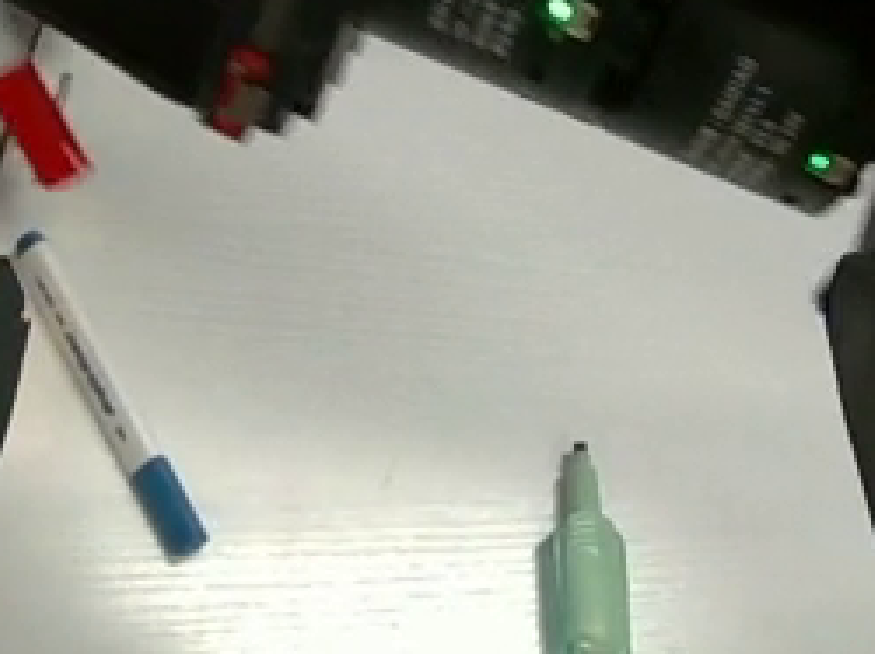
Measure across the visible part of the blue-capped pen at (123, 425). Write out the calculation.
Actual span ≈ 12.4 cm
Edges: (22, 234), (191, 552)
Span in pixels = √((191 - 22)² + (552 - 234)²) = 360 px
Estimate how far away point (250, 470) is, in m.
0.453
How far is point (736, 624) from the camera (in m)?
0.489
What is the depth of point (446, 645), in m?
0.443
